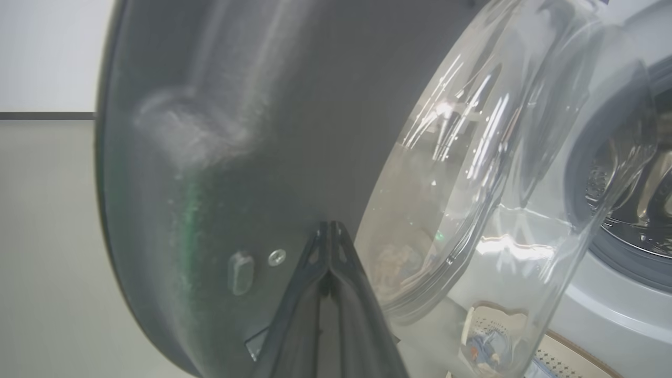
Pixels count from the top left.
Work out how far the spot at x=592, y=343 is from the camera's viewpoint. Answer: 40.6 cm
